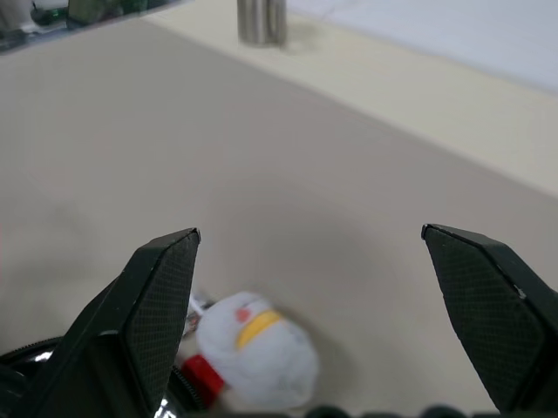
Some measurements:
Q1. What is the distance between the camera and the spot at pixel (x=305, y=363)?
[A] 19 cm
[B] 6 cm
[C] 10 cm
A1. A

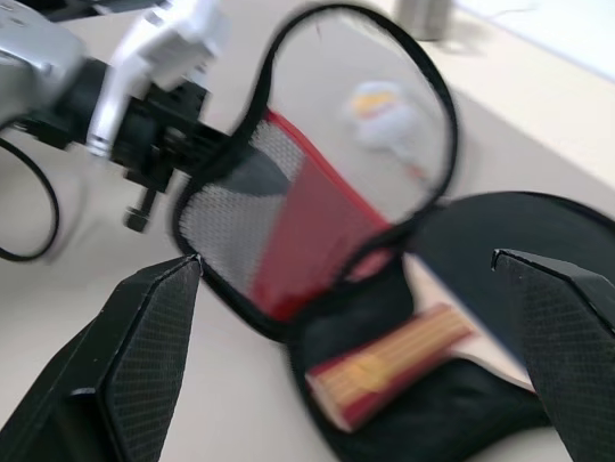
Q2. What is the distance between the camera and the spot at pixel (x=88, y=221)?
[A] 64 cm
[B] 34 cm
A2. B

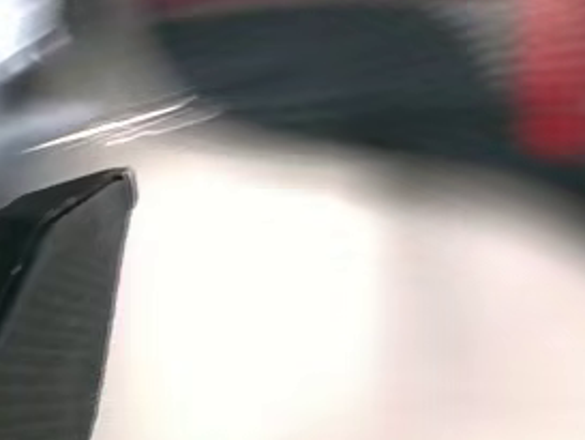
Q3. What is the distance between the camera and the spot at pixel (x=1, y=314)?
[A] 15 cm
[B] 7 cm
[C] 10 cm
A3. B

